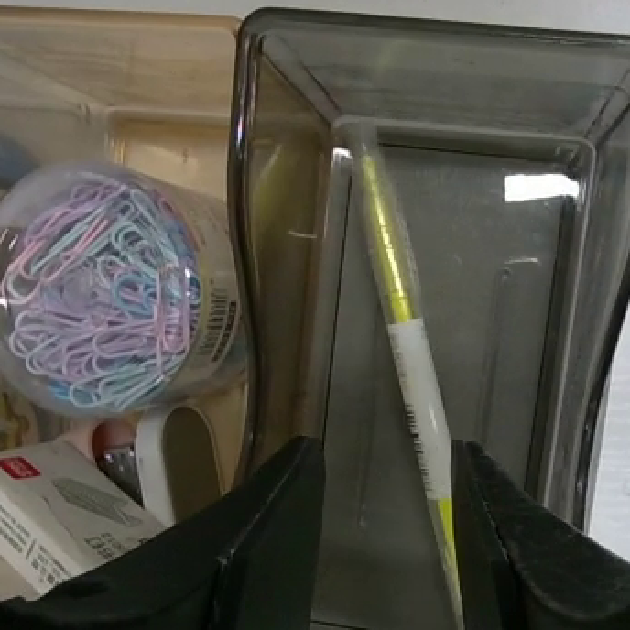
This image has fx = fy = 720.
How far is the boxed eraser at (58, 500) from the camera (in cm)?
18.1
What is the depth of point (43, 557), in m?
0.165
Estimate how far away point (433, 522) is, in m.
0.208
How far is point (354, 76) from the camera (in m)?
0.153
